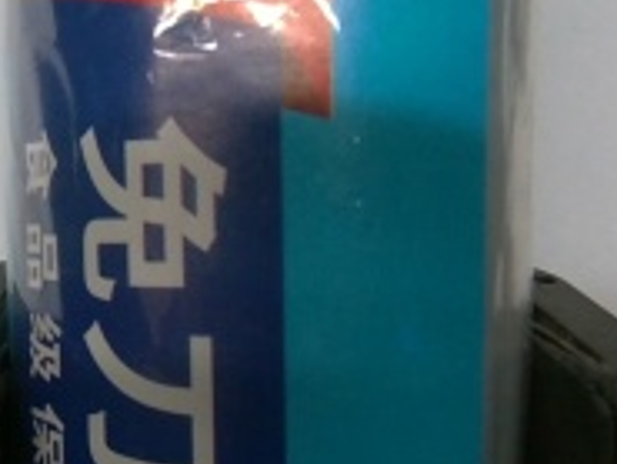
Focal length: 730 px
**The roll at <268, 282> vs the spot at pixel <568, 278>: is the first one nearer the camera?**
Yes.

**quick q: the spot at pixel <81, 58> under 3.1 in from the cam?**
Yes.

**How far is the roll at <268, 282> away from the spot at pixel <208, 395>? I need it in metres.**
About 0.011 m, straight-line.

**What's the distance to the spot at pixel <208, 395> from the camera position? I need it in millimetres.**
Approximately 61 mm.

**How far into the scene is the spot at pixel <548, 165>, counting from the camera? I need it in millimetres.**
It's 150 mm away.

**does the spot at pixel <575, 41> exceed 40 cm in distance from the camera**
No.

